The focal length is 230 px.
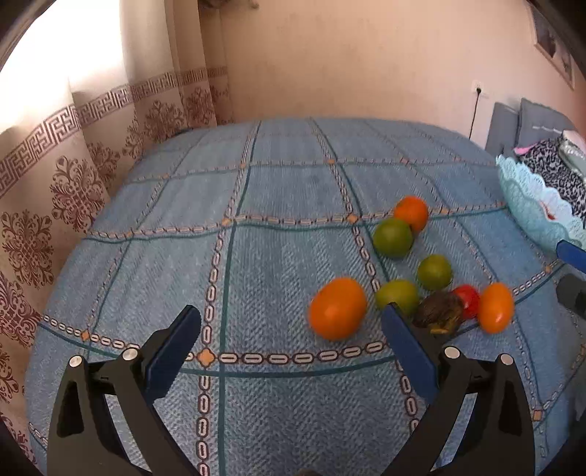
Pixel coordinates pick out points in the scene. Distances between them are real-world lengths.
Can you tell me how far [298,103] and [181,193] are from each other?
1009mm

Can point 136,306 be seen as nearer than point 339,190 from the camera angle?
Yes

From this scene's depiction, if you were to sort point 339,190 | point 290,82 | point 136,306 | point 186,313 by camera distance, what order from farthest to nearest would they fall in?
point 290,82 → point 339,190 → point 136,306 → point 186,313

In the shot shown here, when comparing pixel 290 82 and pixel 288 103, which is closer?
pixel 290 82

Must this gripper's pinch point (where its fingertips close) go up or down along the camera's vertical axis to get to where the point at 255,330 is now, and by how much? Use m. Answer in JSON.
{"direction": "down", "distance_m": 0.025}

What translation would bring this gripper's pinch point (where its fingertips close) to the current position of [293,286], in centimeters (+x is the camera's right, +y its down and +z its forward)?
(0.2, -0.1, 3.8)

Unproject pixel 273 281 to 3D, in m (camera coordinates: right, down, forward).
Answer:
(-0.013, 0.030, 0.171)

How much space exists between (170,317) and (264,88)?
1164 millimetres

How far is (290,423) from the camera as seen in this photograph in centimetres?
9.9

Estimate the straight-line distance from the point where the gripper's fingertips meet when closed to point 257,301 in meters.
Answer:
0.037

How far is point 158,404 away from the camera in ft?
0.325

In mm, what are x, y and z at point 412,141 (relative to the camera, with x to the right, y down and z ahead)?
(250, -206, 378)

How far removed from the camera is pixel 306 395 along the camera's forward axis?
112mm

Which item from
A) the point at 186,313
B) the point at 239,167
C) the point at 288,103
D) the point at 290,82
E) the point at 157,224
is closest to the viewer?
the point at 186,313

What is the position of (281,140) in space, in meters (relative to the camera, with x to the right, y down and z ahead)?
(-0.016, -0.183, 0.376)

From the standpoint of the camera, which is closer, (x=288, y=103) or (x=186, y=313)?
(x=186, y=313)

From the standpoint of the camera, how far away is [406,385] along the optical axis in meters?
0.109

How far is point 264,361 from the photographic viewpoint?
127 millimetres

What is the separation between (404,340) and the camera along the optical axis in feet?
0.265

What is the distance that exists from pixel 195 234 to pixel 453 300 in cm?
22.6

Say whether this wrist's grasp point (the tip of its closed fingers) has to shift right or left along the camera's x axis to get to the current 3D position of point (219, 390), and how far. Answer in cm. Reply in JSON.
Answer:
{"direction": "left", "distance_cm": 4.4}

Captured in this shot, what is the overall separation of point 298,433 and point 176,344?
0.086m

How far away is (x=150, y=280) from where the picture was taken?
0.170 metres

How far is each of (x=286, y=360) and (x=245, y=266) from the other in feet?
0.272

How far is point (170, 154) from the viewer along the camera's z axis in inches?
14.63

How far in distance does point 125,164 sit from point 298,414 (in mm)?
527

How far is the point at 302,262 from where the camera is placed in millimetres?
185
